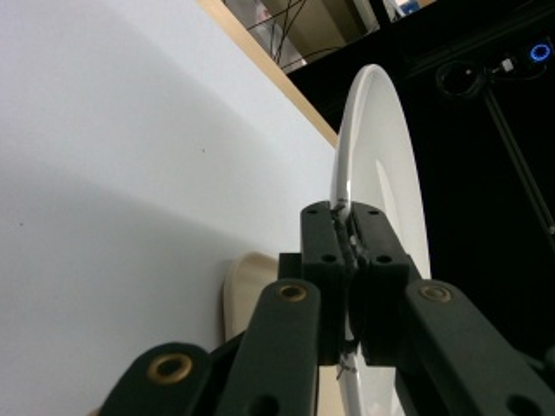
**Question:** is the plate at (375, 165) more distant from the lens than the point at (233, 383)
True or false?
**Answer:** True.

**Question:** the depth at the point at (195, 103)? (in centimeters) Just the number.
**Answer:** 28.6

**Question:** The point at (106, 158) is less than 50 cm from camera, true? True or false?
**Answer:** True.

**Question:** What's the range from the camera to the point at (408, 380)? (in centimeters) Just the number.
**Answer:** 7.0

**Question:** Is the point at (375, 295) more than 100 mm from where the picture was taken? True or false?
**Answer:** False.

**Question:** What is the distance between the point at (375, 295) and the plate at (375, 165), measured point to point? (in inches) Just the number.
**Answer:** 6.3

